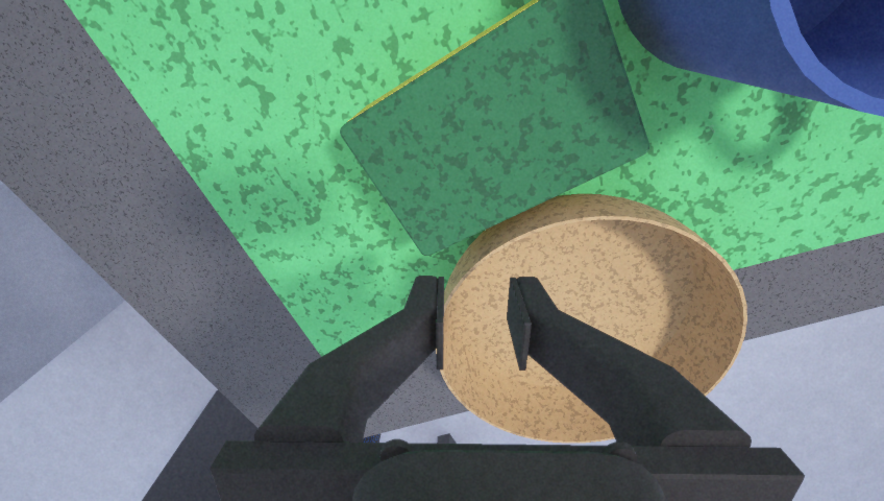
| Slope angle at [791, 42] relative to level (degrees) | 0 |
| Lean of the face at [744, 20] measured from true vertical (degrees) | 0 |
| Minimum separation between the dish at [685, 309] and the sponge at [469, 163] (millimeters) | 7 |
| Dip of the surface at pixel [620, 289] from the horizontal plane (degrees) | 0 |
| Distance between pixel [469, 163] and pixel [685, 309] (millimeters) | 146 |
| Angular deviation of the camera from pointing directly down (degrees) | 30 |
